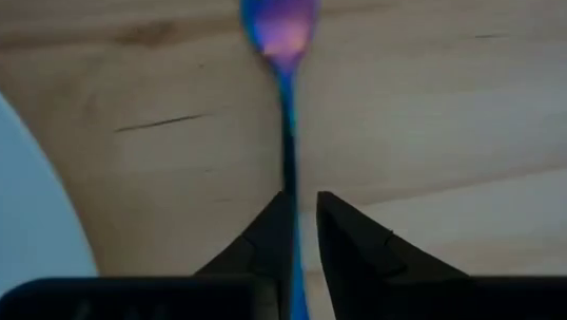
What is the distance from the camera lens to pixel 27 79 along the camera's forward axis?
0.094 meters

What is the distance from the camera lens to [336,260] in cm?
8.5

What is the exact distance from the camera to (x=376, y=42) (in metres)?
0.109

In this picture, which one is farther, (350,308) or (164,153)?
(164,153)

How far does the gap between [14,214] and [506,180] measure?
15.8cm

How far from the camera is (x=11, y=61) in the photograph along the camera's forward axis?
0.302 feet

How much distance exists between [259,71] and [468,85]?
0.237ft

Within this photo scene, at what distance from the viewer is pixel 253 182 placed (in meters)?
0.112

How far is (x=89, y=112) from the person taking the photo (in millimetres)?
98

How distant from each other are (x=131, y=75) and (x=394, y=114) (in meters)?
0.084

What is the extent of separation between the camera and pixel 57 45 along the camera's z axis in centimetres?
9.3

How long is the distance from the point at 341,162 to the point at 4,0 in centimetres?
10.8

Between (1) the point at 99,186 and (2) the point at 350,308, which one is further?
(1) the point at 99,186

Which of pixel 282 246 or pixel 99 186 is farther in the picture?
pixel 99 186

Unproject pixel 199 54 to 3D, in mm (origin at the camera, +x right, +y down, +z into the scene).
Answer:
(-25, -32, 101)

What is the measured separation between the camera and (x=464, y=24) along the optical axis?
4.46 inches

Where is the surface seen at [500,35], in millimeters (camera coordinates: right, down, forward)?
(74, -42, 116)
